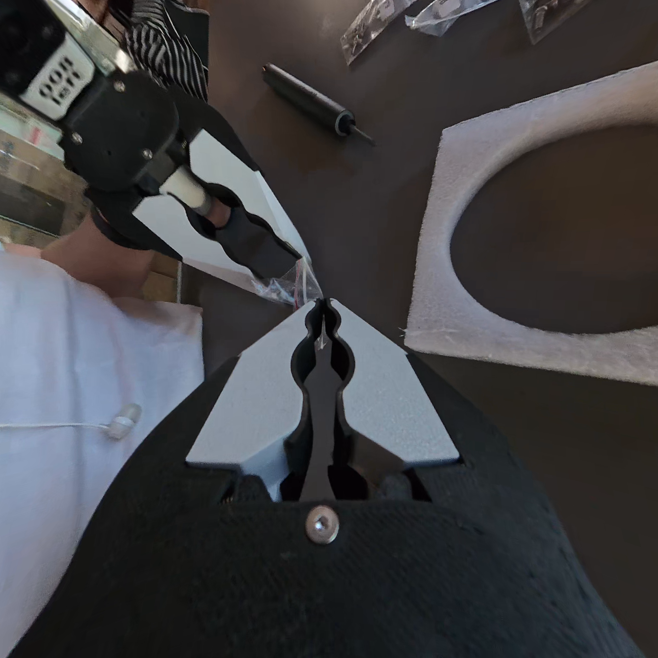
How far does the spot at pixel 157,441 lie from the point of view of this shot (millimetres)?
69 mm
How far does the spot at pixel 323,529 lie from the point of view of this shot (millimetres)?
54 mm
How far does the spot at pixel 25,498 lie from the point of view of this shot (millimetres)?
129 mm
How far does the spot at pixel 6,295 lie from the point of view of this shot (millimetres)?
167 mm
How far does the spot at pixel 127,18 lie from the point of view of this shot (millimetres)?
4805 mm
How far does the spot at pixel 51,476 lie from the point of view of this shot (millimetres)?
138 mm
